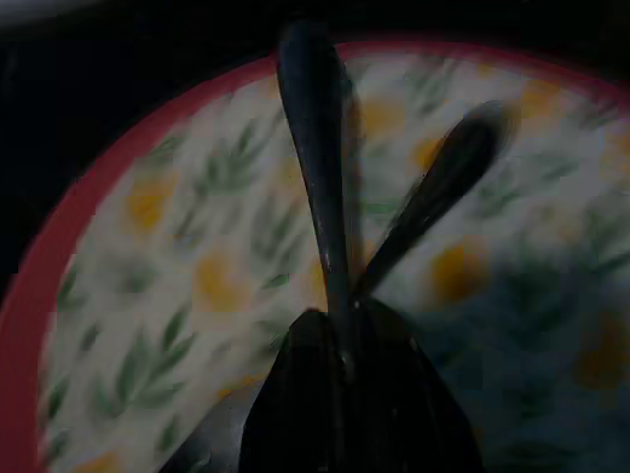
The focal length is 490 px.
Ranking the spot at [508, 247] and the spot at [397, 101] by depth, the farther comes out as the spot at [397, 101].
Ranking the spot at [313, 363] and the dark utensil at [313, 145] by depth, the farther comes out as the dark utensil at [313, 145].
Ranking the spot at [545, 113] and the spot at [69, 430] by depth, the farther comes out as the spot at [545, 113].
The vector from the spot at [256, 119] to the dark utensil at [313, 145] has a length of 2.5 centimetres.
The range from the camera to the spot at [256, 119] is 15.3 centimetres.
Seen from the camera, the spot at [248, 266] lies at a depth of 13.4 centimetres.
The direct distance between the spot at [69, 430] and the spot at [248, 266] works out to 5.9 centimetres.
